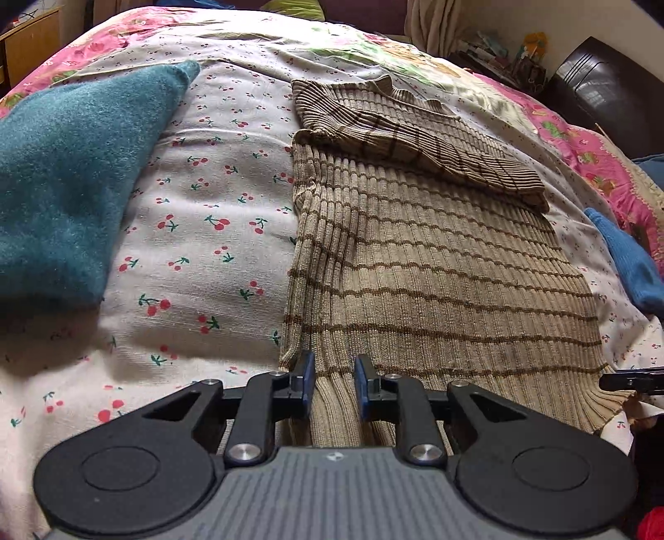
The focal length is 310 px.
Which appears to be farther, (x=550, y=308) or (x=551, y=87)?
(x=551, y=87)

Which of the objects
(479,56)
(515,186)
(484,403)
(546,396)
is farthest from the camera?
(479,56)

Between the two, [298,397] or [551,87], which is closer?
[298,397]

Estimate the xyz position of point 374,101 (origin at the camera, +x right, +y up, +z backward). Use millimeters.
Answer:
(57, 267, -385)

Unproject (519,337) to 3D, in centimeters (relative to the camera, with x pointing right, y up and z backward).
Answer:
(14.7, -4.0, -21.2)

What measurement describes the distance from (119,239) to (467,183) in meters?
0.337

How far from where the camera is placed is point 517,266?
0.264m

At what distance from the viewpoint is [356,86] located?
1.274 feet

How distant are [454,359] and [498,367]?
42 mm

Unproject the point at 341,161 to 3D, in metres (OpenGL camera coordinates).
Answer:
(0.007, 0.122, -0.284)

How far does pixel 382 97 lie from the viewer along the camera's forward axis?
0.394 m

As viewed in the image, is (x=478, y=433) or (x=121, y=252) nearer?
(x=478, y=433)

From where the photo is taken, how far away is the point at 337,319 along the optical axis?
7.10 inches

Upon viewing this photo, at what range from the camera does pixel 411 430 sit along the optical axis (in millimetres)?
69

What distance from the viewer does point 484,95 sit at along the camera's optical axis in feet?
2.041

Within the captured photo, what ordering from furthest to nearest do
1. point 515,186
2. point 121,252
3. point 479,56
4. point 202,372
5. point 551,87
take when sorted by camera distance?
point 479,56 → point 551,87 → point 515,186 → point 121,252 → point 202,372

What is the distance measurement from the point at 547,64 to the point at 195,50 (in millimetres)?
1780

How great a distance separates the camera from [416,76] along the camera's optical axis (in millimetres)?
559

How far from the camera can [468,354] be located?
7.69 inches

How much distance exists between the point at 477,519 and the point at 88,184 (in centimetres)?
22.9

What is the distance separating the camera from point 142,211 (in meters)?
0.192

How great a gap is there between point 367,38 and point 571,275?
93.9cm

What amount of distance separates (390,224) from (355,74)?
40.5 centimetres
